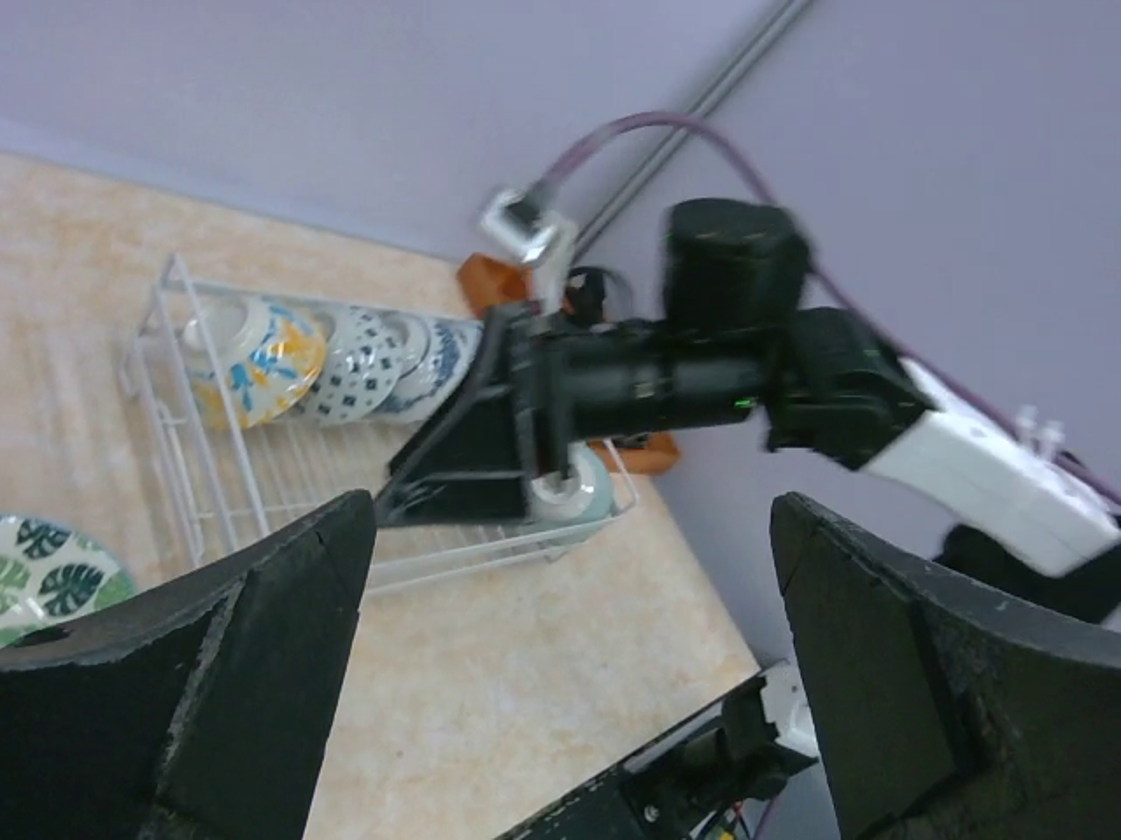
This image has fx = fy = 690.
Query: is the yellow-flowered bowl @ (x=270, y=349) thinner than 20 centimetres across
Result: Yep.
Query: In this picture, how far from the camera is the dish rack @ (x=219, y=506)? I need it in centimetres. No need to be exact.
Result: 55 centimetres.
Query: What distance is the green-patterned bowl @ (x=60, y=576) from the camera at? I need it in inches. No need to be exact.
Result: 15 inches.
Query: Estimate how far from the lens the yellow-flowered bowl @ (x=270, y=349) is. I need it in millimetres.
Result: 507 millimetres.
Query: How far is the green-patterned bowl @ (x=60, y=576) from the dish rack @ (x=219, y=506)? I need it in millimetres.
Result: 158 millimetres.
